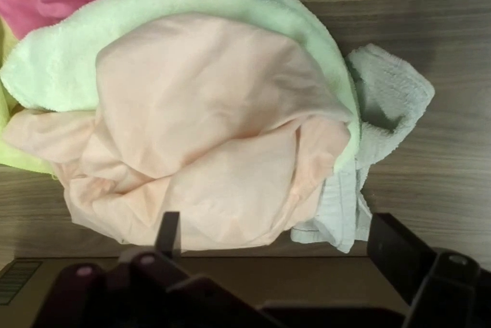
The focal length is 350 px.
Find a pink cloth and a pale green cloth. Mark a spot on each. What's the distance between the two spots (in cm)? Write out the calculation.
Pink cloth: at (211, 140), depth ≈ 26.1 cm
Pale green cloth: at (48, 74), depth ≈ 31.9 cm
Gap in the image plane ≈ 16.1 cm
Depth gap = 31.9 - 26.1 = 5.8 cm
Straight-line distance = √(gap in the image plane² + depth gap²) = √(16.1² + 5.8²) = 17.1 cm
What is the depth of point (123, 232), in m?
0.339
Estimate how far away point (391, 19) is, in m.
0.316
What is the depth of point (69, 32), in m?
0.289
